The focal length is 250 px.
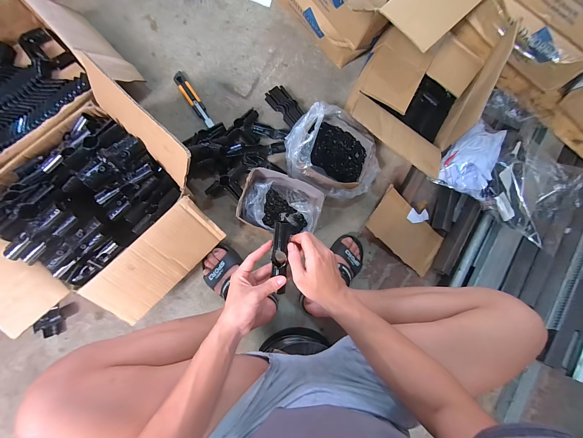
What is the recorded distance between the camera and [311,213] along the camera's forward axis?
702 millimetres

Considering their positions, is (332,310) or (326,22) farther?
(326,22)

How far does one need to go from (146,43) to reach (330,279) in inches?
32.40

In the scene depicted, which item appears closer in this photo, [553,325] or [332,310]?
[332,310]

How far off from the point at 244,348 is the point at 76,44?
0.851 m

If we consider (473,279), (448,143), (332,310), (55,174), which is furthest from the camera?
(473,279)

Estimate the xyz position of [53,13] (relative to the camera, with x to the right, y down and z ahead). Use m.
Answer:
(-0.553, -0.478, 0.585)

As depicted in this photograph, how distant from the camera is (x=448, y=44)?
70.6cm

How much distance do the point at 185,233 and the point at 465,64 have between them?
879 mm

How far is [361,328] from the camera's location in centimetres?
41.5

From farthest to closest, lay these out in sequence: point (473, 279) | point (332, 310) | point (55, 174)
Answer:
1. point (473, 279)
2. point (55, 174)
3. point (332, 310)

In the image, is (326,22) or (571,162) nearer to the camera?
(326,22)

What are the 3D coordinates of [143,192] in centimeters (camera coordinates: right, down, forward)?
(-32.1, -5.8, 54.6)

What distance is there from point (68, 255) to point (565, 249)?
1316 millimetres

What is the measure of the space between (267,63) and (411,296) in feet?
2.467

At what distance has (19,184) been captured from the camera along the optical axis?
520mm

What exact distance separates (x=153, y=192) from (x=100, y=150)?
0.429 ft

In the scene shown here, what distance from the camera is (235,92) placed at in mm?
747

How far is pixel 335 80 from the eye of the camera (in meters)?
0.779

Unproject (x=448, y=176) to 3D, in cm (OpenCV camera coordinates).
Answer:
(45.5, -12.5, 73.3)

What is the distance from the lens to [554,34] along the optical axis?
56.0 cm

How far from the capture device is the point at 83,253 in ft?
1.726

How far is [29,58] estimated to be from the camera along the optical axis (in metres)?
0.615
